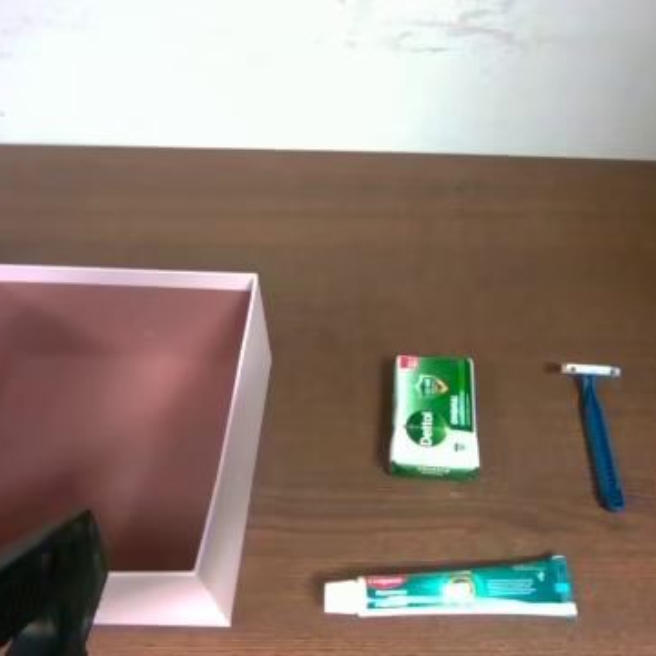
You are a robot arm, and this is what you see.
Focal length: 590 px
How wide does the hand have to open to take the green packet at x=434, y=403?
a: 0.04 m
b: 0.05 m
b
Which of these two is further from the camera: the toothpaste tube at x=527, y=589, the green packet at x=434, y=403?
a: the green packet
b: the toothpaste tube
a
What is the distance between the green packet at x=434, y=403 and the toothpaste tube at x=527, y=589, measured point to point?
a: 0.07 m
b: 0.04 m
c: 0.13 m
c
